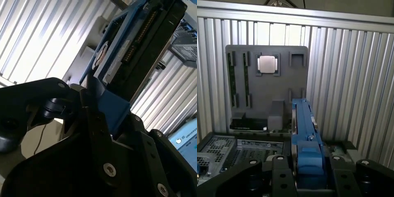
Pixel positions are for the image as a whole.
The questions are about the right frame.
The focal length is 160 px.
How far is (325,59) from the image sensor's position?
1.387ft

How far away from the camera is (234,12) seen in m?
0.381

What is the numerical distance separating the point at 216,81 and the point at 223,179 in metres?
0.391

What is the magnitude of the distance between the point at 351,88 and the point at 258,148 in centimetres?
30.9

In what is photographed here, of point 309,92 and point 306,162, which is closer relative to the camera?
point 306,162

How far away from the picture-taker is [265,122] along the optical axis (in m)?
0.415

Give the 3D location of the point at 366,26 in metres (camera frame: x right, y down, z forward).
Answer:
(0.175, -0.179, 0.404)

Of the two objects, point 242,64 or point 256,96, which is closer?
point 242,64

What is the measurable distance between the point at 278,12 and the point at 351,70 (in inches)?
9.28

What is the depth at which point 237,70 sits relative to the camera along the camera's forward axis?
406 millimetres

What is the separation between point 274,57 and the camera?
0.396 metres

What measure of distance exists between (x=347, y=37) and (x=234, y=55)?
28.2cm

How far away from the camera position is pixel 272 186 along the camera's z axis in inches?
3.14

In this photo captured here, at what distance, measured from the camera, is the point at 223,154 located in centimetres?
38.9

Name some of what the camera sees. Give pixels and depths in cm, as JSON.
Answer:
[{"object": "blue-framed disk", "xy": [302, 123], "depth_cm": 17.6}, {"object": "grey tray", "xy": [284, 82], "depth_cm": 42.7}]

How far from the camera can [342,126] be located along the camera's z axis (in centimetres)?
48.0

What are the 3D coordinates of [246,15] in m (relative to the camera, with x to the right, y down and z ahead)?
(-0.116, -0.199, 0.384)

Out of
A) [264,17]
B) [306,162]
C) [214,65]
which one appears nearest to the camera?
[306,162]
